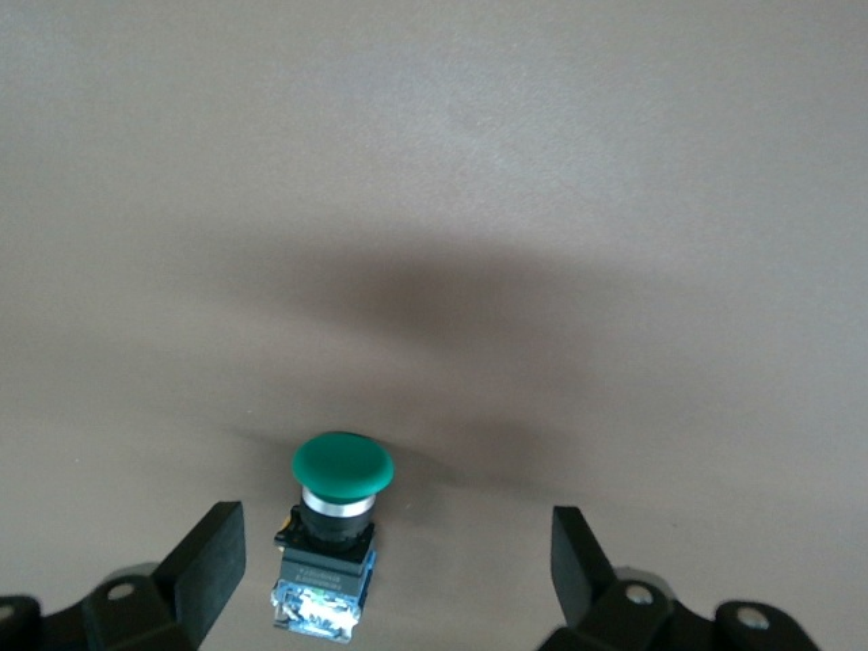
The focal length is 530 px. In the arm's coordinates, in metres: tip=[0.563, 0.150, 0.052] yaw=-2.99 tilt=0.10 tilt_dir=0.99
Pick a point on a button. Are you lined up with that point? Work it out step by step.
Button: at (339, 488)
Going straight down, the gripper lands at: (419, 444)
Gap right in the picture ~ -0.026 m
Gap up in the picture ~ -0.003 m
Picture right, in the arm's axes = (cos(yaw), sin(yaw)) = (cos(-2.99), sin(-2.99)) = (-0.989, -0.151)
Picture up, in the arm's axes = (-sin(yaw), cos(yaw)) = (0.151, -0.989)
Move = gap right * picture right + gap up * picture up = -0.026 * (-0.989, -0.151) + (-0.003) * (0.151, -0.989) = (0.025, 0.007) m
Goal = tip + move = (0.563, 0.150) + (0.025, 0.007) = (0.588, 0.157) m
Distance to move = sqrt(0.025**2 + 0.007**2) = 0.026 m
Lined up (within 0.02 m)? 0.026 >= 0.02, so no
